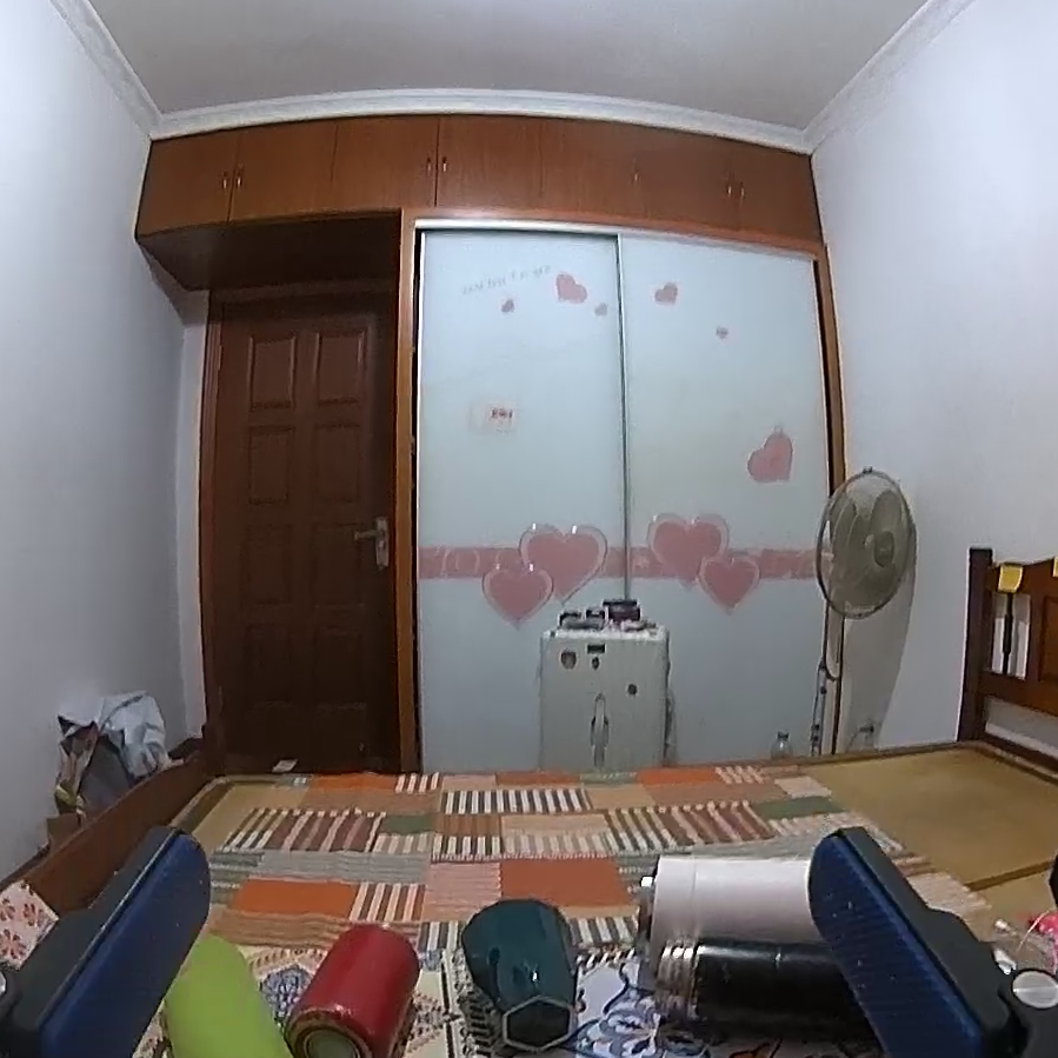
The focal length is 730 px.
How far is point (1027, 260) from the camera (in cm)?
126.5
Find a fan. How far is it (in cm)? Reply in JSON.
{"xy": [863, 551], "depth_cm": 187.3}
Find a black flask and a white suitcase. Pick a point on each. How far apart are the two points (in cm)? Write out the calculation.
Black flask: pixel (758, 985), depth ≈ 36.1 cm
White suitcase: pixel (605, 698), depth ≈ 201.5 cm
Gap in the image plane ≈ 12.5 cm
Depth gap = 201.5 - 36.1 = 165.4 cm
Distance = √(gap in the image plane² + depth gap²) = √(12.5² + 165.4²) = 165.9 cm
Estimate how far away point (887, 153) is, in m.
1.75
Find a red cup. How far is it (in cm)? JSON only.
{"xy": [350, 1004], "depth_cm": 34.7}
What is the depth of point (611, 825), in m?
1.26
